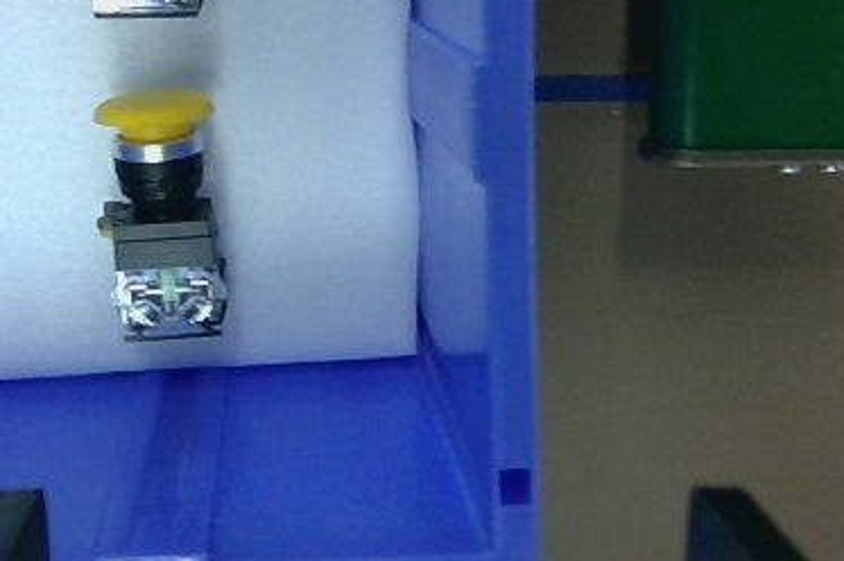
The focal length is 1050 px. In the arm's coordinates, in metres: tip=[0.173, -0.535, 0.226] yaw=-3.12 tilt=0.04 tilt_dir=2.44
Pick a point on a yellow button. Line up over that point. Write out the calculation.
Yellow button: at (161, 116)
Spot straight below the gripper: (317, 213)
Gap right in the picture ≈ -0.049 m
Gap up in the picture ≈ 0.039 m
Picture right, in the arm's axes = (cos(yaw), sin(yaw)) = (cos(-3.12), sin(-3.12)) = (-1.000, -0.022)
Picture up, in the arm's axes = (-sin(yaw), cos(yaw)) = (0.022, -1.000)
Move = gap right · picture right + gap up · picture up = -0.049 · (-1.000, -0.022) + 0.039 · (0.022, -1.000) = (0.050, -0.038) m
Goal = tip + move = (0.173, -0.535) + (0.050, -0.038) = (0.223, -0.573) m
Length of the move = √(0.050² + (-0.038)²) = 0.063 m
Lined up to begin with (within 0.02 m)? 0.063 ≥ 0.02, so no
